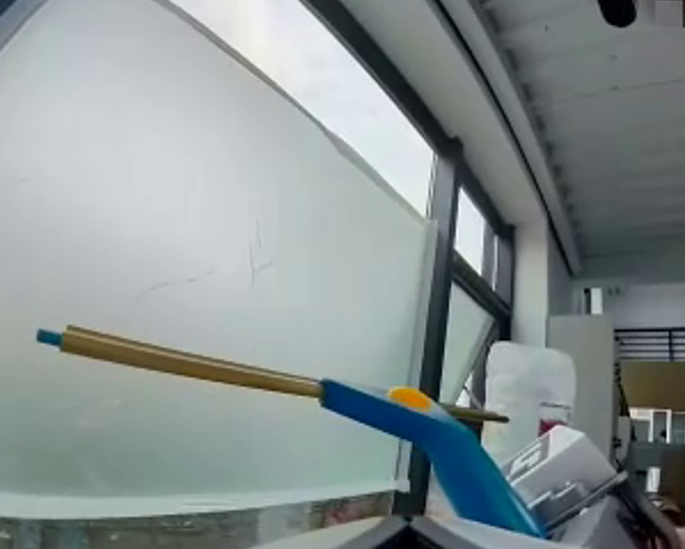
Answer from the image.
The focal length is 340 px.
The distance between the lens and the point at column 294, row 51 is 1.119 metres.
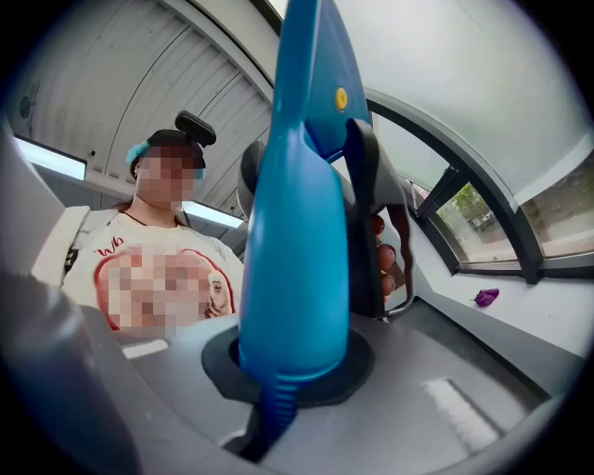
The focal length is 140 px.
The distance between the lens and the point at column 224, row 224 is 1.988 metres.
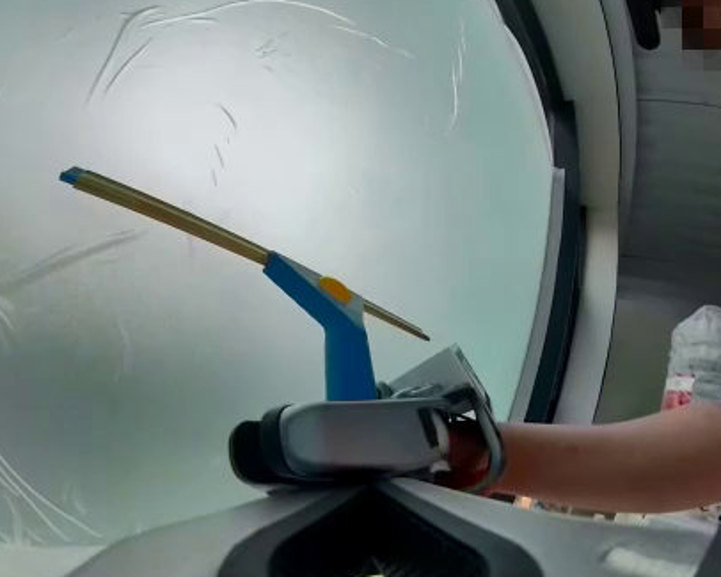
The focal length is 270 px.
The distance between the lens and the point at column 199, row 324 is 0.163 metres.
